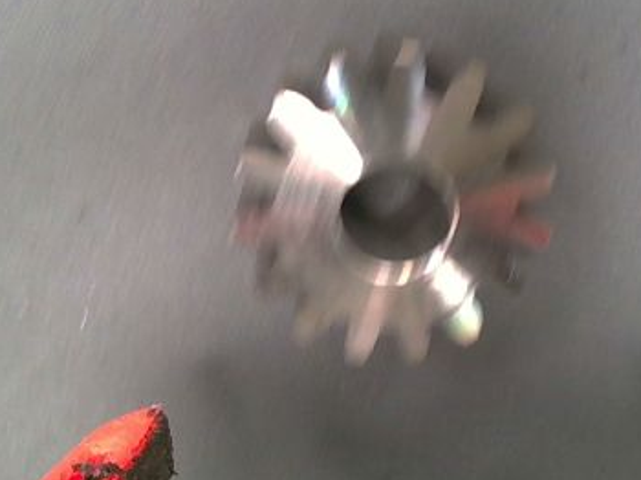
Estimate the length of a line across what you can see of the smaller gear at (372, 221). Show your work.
Physical span ≈ 4.6 cm
Endpoints: (295, 325), (485, 71)
Span in pixels = √((485 - 295)² + (325 - 71)²) = 317 px
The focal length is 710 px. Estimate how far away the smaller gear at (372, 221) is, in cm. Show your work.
Distance from the camera = focal length × physical span / span in pixels = 710 × 4.6 / 317 = 10.3 cm
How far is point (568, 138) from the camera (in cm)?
11.8
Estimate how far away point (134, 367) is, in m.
0.123
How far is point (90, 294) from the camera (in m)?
0.117
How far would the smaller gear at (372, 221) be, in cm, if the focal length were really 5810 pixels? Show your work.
Distance from the camera = focal length × physical span / span in pixels = 5810 × 4.6 / 317 = 84.3 cm
